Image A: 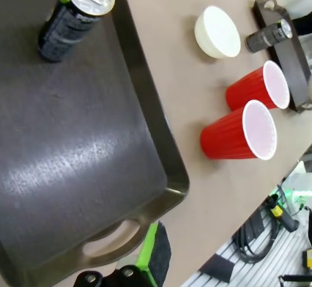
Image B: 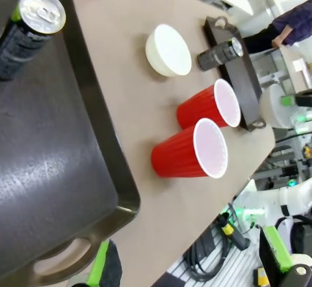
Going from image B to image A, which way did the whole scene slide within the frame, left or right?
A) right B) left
A
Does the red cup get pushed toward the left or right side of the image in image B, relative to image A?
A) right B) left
B
